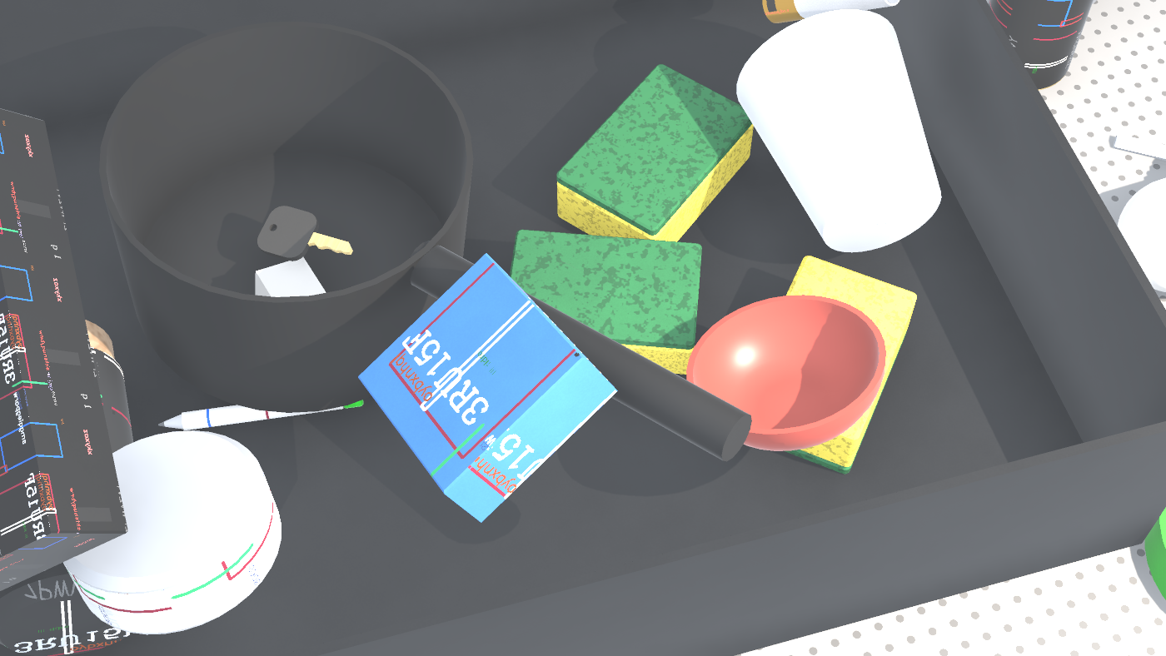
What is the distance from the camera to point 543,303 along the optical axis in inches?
27.48

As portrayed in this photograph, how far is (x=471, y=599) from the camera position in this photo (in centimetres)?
73.5

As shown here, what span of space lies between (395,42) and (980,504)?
17.23 inches

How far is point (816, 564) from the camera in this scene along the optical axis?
0.661 metres

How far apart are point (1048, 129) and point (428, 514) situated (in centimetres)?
33.8

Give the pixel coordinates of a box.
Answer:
[485, 388]

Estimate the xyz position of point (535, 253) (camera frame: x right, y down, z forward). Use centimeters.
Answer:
(-2.4, -3.7, 80.4)

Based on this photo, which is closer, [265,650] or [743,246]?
[265,650]

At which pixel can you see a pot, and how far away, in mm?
(363, 188), 852 mm

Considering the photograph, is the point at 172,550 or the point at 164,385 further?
the point at 164,385

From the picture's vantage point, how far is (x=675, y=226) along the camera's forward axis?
0.827 meters

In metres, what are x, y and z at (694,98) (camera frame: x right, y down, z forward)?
(0.059, -0.121, 0.851)

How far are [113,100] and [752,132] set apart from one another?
0.351 m

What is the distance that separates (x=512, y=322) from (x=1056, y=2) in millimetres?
371

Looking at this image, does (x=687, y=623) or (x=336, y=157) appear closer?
(x=687, y=623)

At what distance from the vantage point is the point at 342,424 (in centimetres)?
78.6

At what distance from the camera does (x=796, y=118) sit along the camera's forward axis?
0.778m

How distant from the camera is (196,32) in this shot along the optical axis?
86.4 cm

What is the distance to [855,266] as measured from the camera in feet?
2.742
